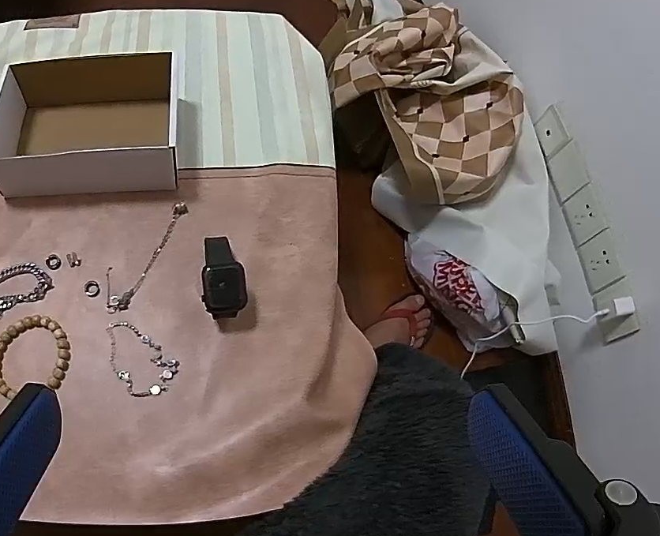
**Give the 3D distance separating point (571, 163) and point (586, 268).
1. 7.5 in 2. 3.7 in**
1

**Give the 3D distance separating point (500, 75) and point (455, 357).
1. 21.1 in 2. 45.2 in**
1

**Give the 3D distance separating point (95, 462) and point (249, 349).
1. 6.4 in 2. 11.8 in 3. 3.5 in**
1

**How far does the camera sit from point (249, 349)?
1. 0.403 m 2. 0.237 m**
1

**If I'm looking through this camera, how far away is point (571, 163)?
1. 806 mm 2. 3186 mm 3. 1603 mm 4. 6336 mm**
1

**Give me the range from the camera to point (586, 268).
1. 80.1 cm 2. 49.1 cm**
1

